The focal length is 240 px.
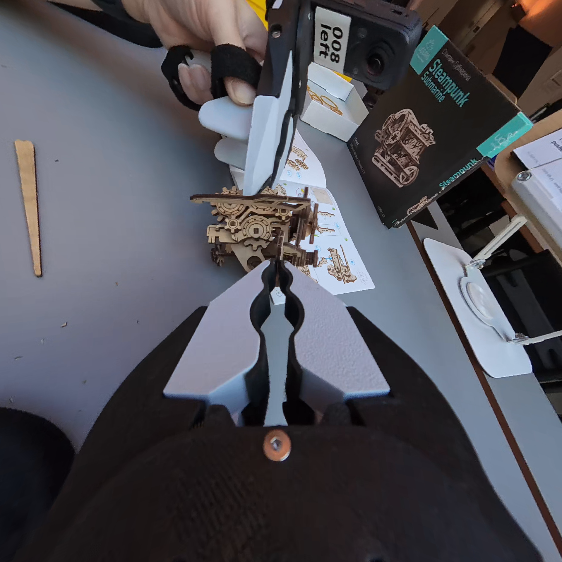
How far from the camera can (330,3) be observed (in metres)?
0.174

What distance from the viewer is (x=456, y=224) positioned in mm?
2221

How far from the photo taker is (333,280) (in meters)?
0.249

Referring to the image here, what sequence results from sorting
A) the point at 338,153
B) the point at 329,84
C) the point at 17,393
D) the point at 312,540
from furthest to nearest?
the point at 329,84
the point at 338,153
the point at 17,393
the point at 312,540

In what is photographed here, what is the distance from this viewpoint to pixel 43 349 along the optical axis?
12.0 cm

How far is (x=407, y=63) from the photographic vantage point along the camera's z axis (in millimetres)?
186

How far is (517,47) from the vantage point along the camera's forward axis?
134.7cm

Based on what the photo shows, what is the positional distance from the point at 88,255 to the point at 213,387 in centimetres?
14.0

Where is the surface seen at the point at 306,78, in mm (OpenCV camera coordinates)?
(22, -180, 209)

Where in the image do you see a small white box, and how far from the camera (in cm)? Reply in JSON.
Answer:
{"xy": [331, 112], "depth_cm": 38.2}

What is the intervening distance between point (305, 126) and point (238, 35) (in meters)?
0.258

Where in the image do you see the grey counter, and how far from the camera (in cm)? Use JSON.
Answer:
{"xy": [106, 182], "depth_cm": 17.7}

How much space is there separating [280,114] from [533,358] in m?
1.348

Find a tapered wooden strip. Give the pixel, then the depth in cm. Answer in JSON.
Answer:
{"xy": [29, 207], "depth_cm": 14.3}

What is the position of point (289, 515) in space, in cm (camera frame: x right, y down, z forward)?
(0.1, 4.1, 4.1)

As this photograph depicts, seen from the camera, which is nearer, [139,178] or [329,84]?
[139,178]

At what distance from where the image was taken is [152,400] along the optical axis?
0.062 meters

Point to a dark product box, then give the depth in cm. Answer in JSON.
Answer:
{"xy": [431, 137], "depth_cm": 29.9}

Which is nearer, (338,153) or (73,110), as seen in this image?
(73,110)

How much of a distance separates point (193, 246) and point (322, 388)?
0.157 m

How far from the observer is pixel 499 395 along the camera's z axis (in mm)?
301
